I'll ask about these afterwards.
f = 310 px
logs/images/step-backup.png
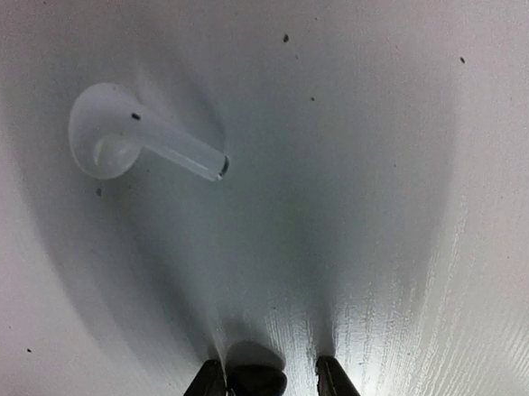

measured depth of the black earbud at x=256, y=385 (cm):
8.9
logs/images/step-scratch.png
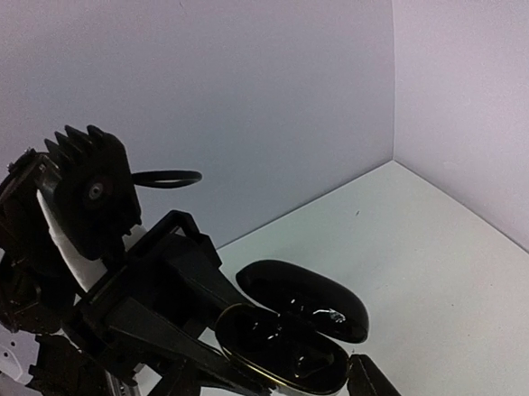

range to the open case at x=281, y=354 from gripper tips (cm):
1.2
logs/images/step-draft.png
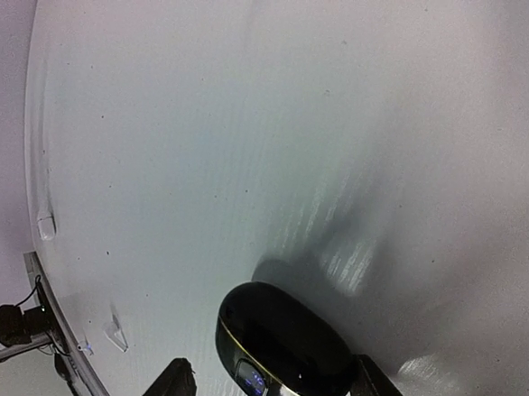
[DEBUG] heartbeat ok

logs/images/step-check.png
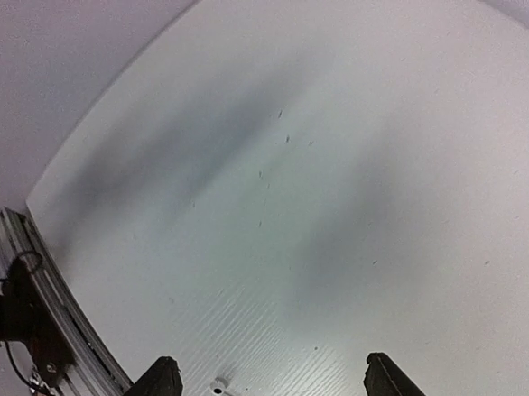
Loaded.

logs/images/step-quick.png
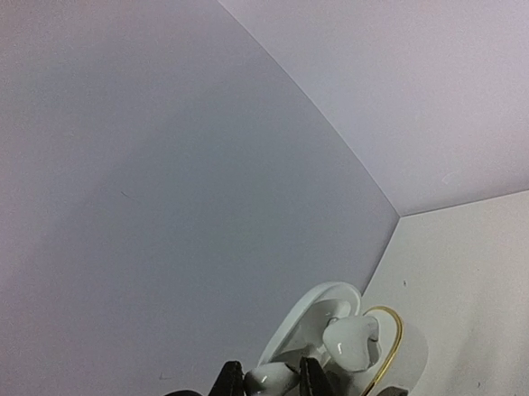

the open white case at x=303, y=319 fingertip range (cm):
2.2
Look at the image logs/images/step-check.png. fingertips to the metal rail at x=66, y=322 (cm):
36.3
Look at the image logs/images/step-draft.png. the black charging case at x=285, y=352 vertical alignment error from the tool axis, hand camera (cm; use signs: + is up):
1.4
